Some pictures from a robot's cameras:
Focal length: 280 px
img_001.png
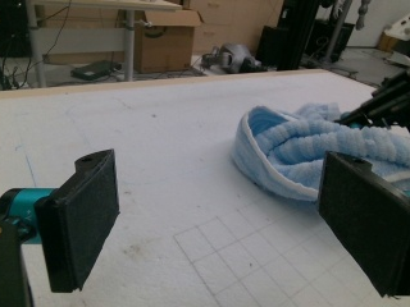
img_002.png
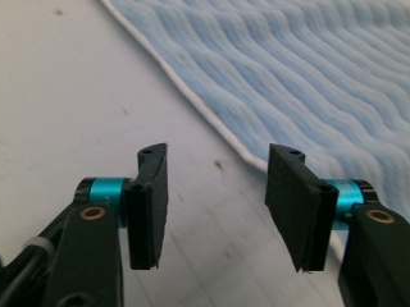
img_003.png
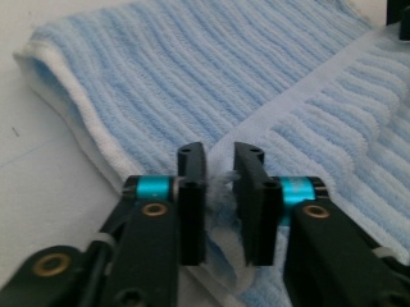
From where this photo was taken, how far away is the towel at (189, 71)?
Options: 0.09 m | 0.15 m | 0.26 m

0.15 m

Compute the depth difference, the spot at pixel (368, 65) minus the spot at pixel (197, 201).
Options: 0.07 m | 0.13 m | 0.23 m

0.13 m

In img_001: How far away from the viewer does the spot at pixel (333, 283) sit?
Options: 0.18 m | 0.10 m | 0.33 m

0.18 m

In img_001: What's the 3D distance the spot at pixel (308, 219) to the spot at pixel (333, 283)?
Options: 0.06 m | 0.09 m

0.06 m

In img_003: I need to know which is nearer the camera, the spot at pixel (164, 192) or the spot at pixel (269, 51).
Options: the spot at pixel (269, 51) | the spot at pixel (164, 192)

the spot at pixel (164, 192)

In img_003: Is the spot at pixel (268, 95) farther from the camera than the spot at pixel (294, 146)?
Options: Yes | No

Yes

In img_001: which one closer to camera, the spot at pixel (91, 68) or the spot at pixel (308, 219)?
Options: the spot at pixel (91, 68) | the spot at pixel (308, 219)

the spot at pixel (308, 219)

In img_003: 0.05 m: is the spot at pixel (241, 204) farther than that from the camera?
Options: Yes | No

Yes

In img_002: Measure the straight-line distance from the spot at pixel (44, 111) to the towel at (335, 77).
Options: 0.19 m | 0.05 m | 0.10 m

0.19 m

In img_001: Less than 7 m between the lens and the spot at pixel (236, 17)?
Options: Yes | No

Yes

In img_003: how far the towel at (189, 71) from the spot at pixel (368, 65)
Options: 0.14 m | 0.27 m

0.14 m

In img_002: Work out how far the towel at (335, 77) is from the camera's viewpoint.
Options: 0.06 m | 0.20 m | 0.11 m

0.20 m

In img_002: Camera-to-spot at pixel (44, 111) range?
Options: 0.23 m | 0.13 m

0.13 m

